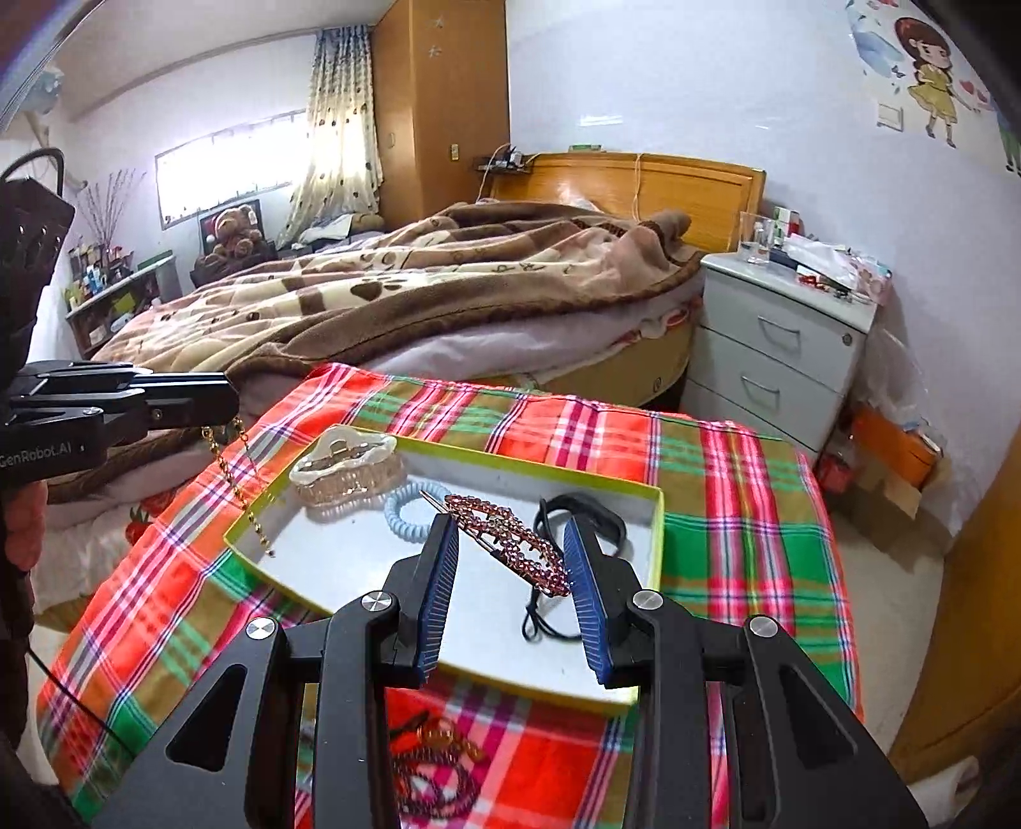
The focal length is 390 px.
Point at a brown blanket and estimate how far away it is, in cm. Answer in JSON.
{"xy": [466, 266], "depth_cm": 98.2}
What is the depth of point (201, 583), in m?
0.216
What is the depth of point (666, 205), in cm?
110.0
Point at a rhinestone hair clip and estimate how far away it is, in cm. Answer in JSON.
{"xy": [494, 528], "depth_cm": 12.7}
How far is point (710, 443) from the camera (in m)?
0.336
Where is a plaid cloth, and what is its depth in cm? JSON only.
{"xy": [750, 536], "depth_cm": 24.6}
